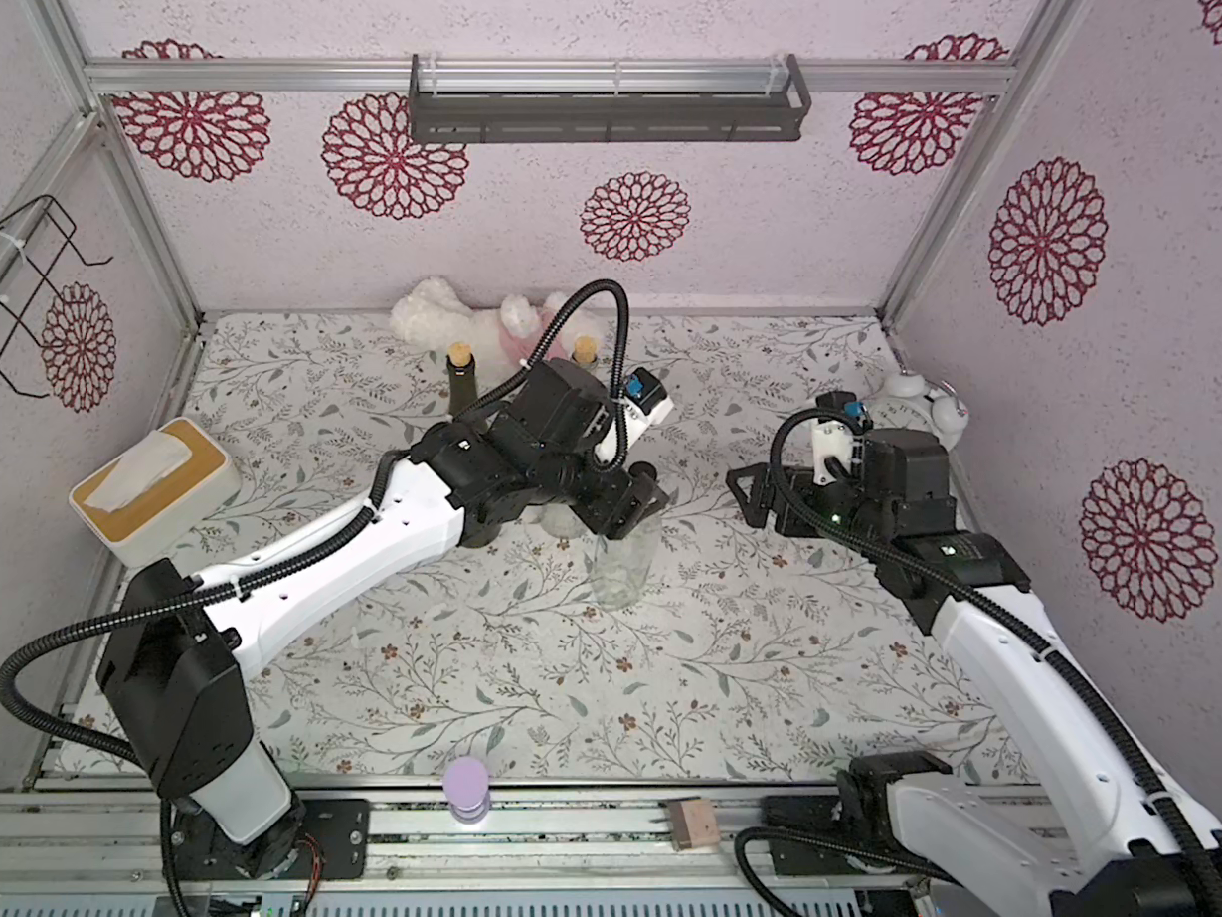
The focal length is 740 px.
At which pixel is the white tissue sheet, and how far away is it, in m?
(149, 458), 0.989 m
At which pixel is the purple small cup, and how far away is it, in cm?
(467, 780), 70.6 cm
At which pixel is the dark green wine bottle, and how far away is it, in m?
(462, 377), 0.744 m
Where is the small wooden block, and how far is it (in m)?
(692, 825), 0.743 m
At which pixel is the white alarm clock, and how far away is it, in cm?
(938, 410), 96.3 cm
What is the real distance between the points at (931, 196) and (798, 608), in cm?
65.1
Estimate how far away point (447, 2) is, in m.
0.89
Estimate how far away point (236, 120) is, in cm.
100.8
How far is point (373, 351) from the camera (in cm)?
119.1
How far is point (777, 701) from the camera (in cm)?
84.7
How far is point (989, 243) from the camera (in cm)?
104.4
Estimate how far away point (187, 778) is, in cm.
45.4
